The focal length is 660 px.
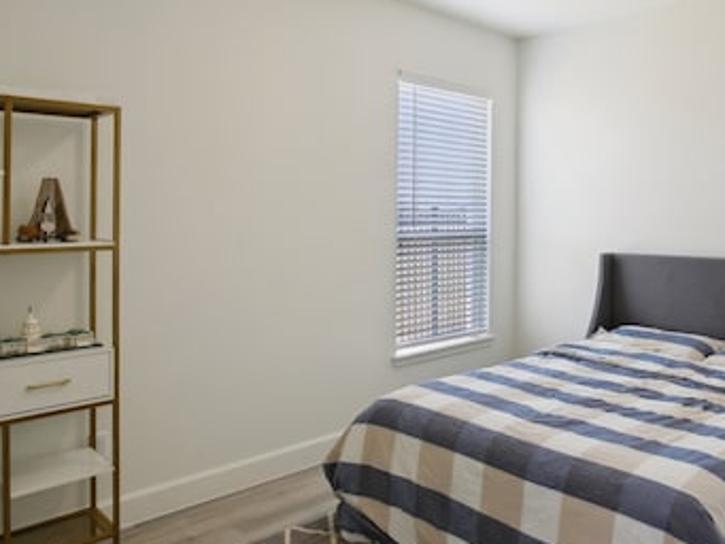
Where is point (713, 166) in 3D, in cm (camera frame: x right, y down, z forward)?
(201, -60, 351)

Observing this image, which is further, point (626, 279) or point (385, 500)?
point (626, 279)

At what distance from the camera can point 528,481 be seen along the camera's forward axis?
6.76 feet

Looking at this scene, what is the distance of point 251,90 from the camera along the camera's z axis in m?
3.28

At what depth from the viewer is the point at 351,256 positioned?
12.3 feet

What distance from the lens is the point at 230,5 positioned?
3177 mm

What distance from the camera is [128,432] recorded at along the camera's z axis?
3072 millimetres

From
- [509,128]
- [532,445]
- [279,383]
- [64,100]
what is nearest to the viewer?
[532,445]

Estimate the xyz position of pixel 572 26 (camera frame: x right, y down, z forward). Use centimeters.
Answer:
(140, -164, 414)

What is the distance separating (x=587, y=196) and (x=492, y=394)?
2.05 meters

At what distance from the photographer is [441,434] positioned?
7.86 ft

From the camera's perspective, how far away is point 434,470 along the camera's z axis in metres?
2.38

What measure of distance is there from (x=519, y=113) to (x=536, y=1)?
3.35ft

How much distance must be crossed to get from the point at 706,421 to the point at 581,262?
213 centimetres

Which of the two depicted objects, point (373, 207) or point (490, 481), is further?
point (373, 207)

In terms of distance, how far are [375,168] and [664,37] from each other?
6.32ft

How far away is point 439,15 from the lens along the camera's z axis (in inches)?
157

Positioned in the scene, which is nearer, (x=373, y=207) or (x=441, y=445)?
(x=441, y=445)

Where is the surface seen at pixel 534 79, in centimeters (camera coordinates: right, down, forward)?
(122, -136, 445)

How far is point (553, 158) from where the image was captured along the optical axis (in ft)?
14.3

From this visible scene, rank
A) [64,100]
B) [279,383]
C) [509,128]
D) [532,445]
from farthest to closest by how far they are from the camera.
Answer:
[509,128] → [279,383] → [64,100] → [532,445]

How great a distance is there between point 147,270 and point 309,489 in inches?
50.4

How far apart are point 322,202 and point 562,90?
74.9 inches
